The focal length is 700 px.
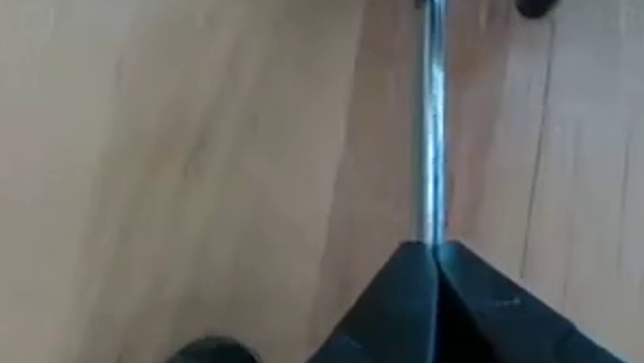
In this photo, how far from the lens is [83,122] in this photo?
0.434ft

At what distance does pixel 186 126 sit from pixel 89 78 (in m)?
0.020

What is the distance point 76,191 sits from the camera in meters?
0.130

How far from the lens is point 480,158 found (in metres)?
0.135

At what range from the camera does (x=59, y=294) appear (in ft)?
0.420

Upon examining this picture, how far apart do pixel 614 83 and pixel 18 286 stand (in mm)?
120

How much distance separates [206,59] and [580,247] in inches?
3.17

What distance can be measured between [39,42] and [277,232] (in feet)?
0.188

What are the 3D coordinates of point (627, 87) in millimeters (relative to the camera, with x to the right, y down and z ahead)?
(62, -19, 139)

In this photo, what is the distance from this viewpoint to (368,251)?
13.2 centimetres

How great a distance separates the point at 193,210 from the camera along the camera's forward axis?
0.131m

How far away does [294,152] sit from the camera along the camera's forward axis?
0.438ft

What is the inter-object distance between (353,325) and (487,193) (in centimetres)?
6.5

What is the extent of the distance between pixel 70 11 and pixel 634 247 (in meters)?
0.118

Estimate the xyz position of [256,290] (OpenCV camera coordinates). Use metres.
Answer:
(-0.012, 0.020, 0.130)

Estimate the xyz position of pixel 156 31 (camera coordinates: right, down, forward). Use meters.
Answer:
(-0.031, -0.029, 0.135)

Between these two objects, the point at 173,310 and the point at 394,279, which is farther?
the point at 173,310

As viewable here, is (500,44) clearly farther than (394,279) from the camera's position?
Yes

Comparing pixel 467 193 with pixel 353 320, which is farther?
pixel 467 193

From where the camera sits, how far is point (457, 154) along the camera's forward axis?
0.135 meters

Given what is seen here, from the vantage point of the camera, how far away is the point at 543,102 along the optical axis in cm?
13.7
